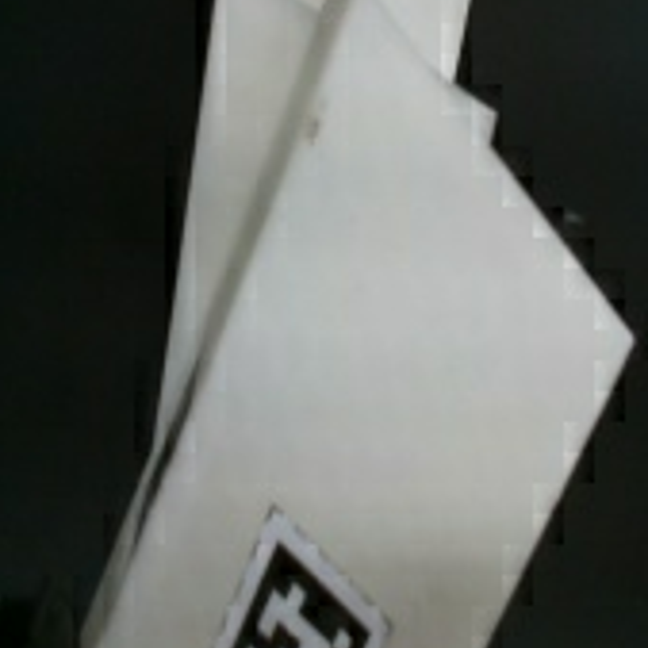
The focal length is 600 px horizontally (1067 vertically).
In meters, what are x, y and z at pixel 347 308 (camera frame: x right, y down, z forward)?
(0.004, -0.001, 0.095)

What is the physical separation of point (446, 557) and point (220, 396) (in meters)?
0.041

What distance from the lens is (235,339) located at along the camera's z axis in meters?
0.095

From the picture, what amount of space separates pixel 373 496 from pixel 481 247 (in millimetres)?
29

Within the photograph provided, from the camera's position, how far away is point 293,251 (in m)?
0.093

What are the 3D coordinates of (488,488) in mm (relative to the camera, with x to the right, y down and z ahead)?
(28, 16, 102)

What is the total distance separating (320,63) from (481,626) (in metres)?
0.061

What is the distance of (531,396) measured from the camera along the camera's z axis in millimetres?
99

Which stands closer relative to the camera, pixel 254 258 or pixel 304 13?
pixel 254 258

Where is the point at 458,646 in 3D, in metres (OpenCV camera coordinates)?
(0.024, 0.032, 0.107)

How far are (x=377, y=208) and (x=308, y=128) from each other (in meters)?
0.013

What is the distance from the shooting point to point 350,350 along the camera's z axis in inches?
3.78

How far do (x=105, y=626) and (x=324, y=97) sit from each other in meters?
0.061

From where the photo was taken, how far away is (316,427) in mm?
98

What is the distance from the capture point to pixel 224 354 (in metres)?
0.095

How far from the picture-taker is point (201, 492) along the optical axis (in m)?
0.099

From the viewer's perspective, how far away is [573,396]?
100mm

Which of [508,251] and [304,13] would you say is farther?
[304,13]

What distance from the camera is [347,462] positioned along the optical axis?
99 millimetres

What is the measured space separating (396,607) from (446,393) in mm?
24
